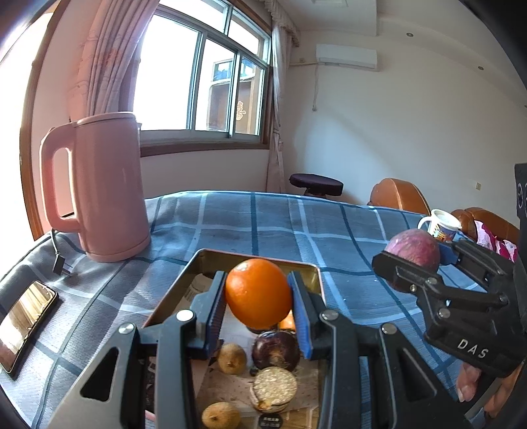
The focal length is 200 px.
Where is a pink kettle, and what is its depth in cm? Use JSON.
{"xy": [110, 222], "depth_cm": 24.9}
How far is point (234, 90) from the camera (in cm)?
153.8
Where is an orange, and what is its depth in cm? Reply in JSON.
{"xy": [259, 297], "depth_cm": 9.4}
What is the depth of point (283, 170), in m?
2.43
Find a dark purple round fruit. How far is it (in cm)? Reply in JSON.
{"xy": [273, 347], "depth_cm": 14.2}
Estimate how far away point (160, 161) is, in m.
1.07
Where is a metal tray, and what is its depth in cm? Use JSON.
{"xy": [207, 261], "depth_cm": 25.2}
